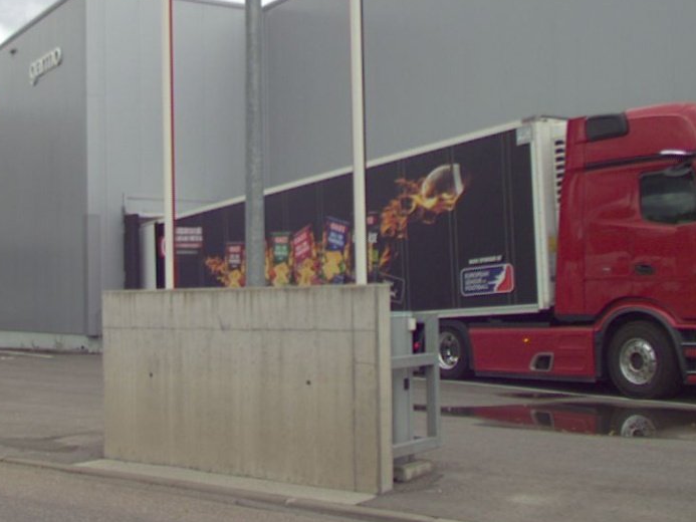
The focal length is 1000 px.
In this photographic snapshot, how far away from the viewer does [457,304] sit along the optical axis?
16.7 meters

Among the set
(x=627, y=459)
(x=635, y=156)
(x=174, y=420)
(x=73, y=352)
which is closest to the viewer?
(x=174, y=420)

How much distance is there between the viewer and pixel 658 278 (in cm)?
1403

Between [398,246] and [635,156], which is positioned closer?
[635,156]

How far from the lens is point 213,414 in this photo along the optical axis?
7676mm

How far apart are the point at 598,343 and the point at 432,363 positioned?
7.59m

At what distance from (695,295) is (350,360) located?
7.84m

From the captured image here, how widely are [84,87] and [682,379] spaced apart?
16939 millimetres

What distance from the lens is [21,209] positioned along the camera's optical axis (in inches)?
1158

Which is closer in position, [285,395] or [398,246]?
[285,395]

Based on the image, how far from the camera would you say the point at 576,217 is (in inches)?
594

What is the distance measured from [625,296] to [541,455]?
6.17 m

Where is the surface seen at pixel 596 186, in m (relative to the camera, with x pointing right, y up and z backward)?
(3.36, 1.01, -14.81)

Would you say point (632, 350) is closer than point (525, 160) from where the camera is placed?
Yes

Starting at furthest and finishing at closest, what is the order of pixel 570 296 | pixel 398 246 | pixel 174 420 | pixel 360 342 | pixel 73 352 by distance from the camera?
pixel 73 352
pixel 398 246
pixel 570 296
pixel 174 420
pixel 360 342

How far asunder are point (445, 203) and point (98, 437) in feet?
28.7

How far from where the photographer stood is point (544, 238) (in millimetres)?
15470

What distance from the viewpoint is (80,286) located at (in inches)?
1000

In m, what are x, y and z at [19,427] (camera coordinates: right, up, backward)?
(-3.58, -1.77, -10.53)

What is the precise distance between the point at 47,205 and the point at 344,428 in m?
22.3

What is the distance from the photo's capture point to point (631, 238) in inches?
566

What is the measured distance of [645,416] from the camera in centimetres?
1408

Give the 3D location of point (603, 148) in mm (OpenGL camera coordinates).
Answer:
(3435, 1508, -14743)
